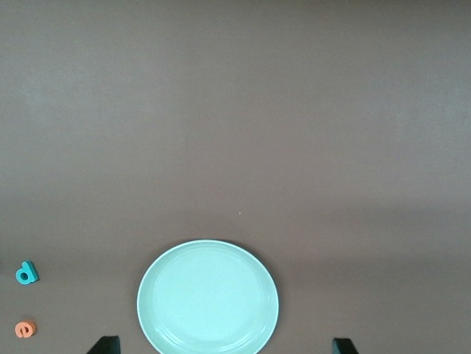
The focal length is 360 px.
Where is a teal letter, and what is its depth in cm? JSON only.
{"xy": [26, 274], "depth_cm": 51.7}
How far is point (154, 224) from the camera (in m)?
0.504
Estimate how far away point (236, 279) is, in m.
0.519
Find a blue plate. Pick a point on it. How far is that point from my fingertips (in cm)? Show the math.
Where the fingertips would meet: at (229, 346), depth: about 16.4 cm
Blue plate: at (207, 294), depth: about 52.3 cm
Forward = object depth - fingertip depth = 52.3 - 16.4 = 35.9 cm
Right of the fingertips: about -5.7 cm
Down from the fingertips: about 5.6 cm
Distance = sqrt(forward^2 + right^2 + down^2) = sqrt(35.9^2 + (-5.7)^2 + 5.6^2) = 36.8 cm
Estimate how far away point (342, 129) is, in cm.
48.3
